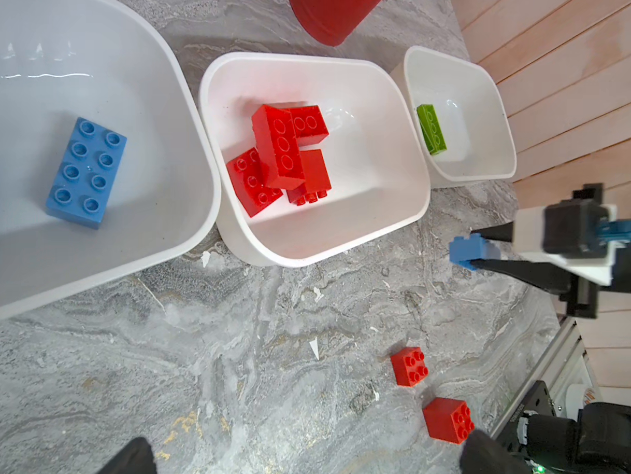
Query: Roughly how long would you say the blue brick at <95, 151> is (m)? Digits only.
Result: 0.065
Query: I'm curious how wide the small square red plastic brick at <447, 413> is. Measure in m. Digits only.
Result: 0.047
Query: Please report the distance between the lens and the red lego at <257, 197>. Measure in m. Digits only.
Result: 0.302
